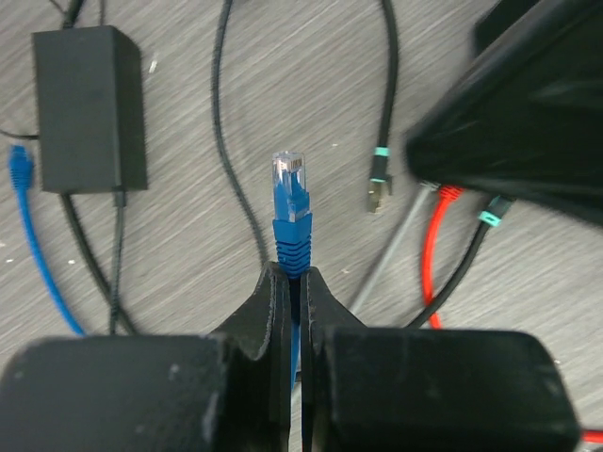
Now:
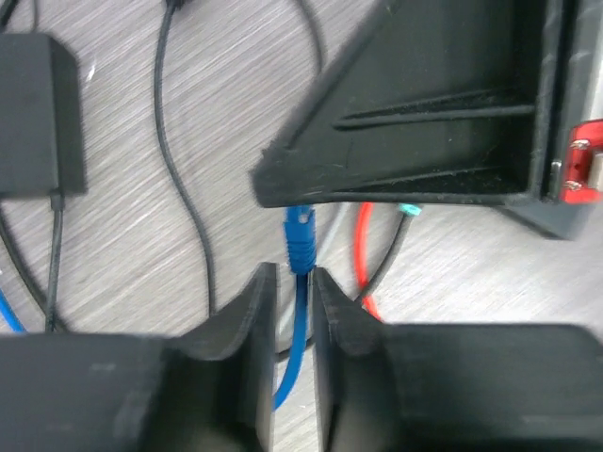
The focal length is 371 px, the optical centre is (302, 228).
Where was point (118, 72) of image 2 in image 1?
[178, 63]
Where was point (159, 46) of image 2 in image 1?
[219, 35]
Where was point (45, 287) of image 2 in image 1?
[110, 279]
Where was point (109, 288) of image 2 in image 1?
[168, 283]
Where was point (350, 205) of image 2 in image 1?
[419, 211]
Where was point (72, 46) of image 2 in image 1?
[135, 37]
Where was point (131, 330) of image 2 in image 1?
[188, 325]
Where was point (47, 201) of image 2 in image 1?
[111, 196]
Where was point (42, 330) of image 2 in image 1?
[108, 319]
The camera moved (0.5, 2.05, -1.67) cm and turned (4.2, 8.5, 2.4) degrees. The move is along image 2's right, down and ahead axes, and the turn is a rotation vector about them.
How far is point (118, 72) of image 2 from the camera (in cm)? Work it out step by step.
Match in image 1: (178, 63)
Lens distortion: small
Without the rotation = (178, 63) rotated by (-4.2, -8.5, -2.4) degrees = (111, 92)
Shift in y = 92 - 72 = 20 px
Pixels from centre = 92 - 228 = -136 px
Depth = (focal length × move down - pixels from centre × move ahead) / shift = (371 × 2.05 - (-136) × (-1.67)) / 20 = (760.55 - 227.12) / 20 = 533.43 / 20 = 26.7 cm
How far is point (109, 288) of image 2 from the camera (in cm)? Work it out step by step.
Match in image 1: (168, 283)
Lens distortion: small
Without the rotation = (168, 283) rotated by (-4.2, -8.5, -2.4) degrees = (102, 323)
Shift in y = 323 - 288 = 35 px
Pixels from centre = 323 - 228 = 95 px
Depth = (focal length × move down - pixels from centre × move ahead) / shift = (371 × 2.05 - 95 × (-1.67)) / 35 = (760.55 - (-158.65)) / 35 = 919.2 / 35 = 26.3 cm
